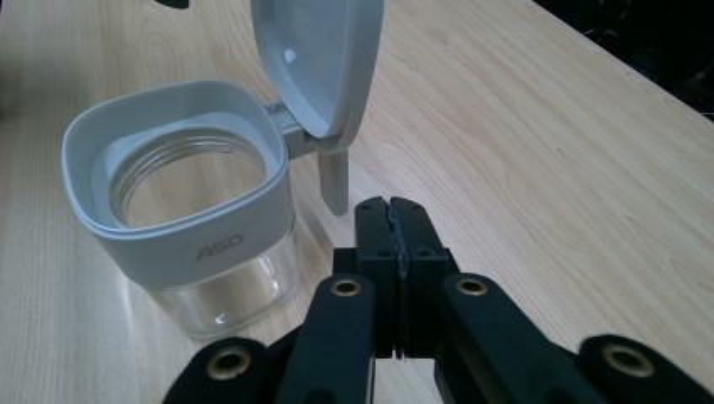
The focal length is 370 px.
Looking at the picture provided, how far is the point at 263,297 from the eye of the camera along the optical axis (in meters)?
0.201

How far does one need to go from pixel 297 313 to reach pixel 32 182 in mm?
203

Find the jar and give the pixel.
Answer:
(191, 209)

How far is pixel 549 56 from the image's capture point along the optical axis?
404 millimetres

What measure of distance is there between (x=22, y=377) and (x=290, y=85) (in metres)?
0.190

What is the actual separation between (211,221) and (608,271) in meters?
0.249

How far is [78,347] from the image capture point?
0.185 metres

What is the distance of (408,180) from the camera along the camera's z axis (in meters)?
0.273

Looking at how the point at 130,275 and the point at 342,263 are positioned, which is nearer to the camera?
the point at 342,263

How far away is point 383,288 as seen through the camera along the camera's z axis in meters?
0.079

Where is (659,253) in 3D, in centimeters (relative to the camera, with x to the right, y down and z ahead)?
(21.2, 3.5, 25.3)

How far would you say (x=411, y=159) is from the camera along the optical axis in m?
0.287

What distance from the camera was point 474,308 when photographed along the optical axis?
0.064m

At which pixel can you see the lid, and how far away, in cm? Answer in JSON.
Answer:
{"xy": [322, 58], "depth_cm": 13.4}

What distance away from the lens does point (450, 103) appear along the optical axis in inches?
13.18

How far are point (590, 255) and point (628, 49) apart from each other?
1857 millimetres

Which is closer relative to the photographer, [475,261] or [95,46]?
[475,261]

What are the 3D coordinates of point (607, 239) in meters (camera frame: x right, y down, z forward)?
(0.178, 0.026, 0.256)
